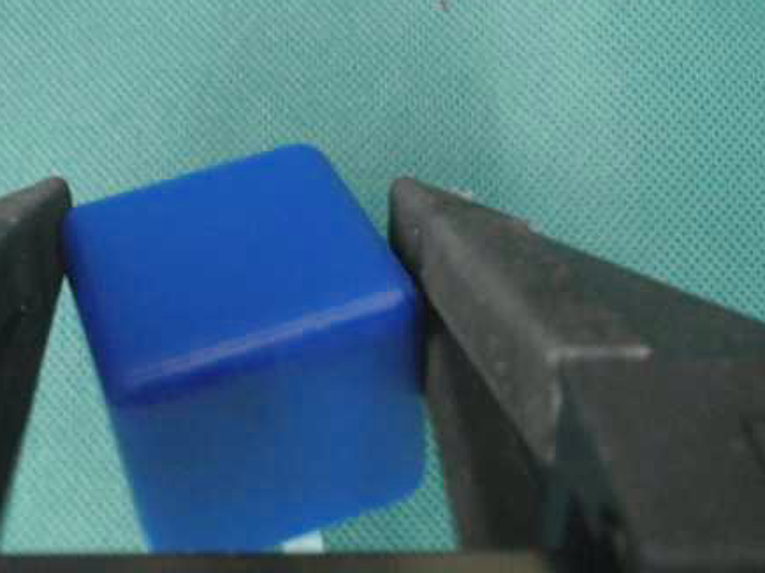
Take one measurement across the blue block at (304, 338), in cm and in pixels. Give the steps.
Physical size ≈ 3.3 cm
Edge pixels: (106, 396), (418, 305)
Size in pixels = sqrt((418 - 106)^2 + (396 - 305)^2) = 325 px
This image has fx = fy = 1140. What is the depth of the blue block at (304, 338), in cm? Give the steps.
Distance = focal length * physical size / size in pixels = 1140 * 3.3 / 325 = 11.6 cm
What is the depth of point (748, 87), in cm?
20.7
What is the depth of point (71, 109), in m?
0.207
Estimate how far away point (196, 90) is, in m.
0.208
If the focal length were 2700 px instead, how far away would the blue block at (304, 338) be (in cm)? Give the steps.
Distance = focal length * physical size / size in pixels = 2700 * 3.3 / 325 = 27.4 cm
